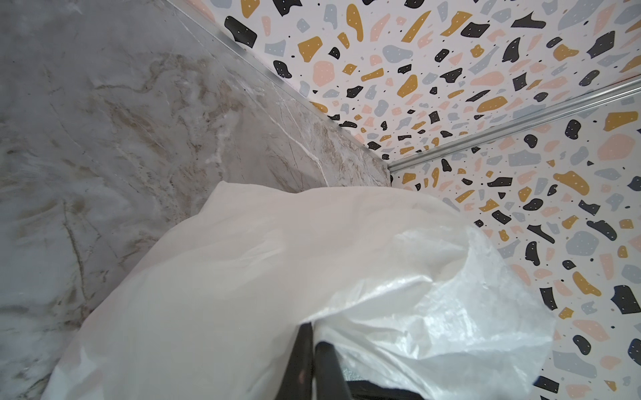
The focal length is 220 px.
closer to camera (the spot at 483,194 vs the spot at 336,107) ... The spot at 336,107
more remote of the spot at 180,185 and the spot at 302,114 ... The spot at 302,114
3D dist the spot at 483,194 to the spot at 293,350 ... 83.2 centimeters
